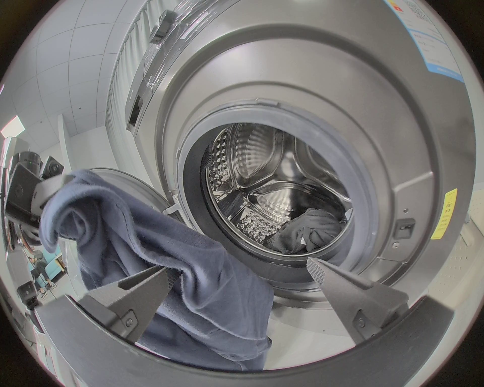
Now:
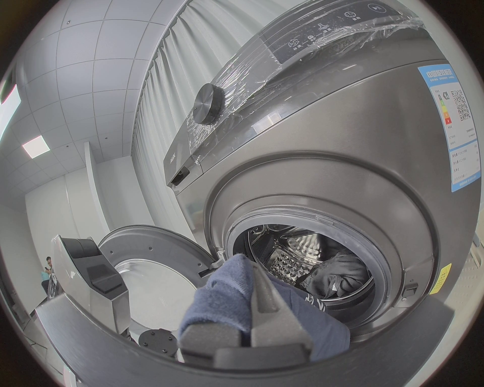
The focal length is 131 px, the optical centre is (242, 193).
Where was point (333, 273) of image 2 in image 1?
[302, 226]
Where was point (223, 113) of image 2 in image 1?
[172, 28]
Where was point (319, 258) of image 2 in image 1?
[290, 217]
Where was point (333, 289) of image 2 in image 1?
[302, 242]
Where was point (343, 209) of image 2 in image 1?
[291, 89]
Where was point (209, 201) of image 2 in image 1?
[159, 129]
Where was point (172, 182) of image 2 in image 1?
[131, 122]
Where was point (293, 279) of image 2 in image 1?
[262, 237]
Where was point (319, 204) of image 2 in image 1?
[261, 88]
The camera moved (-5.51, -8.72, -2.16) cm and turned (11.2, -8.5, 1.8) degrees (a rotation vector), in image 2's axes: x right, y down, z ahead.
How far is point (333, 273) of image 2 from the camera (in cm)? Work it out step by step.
Same point in image 1: (302, 226)
Lens distortion: too large to triangulate
Depth by eye ≈ 28.4 cm
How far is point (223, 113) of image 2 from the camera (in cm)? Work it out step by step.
Same point in image 1: (172, 28)
Lens distortion: too large to triangulate
Depth by eye ≈ 14.9 cm
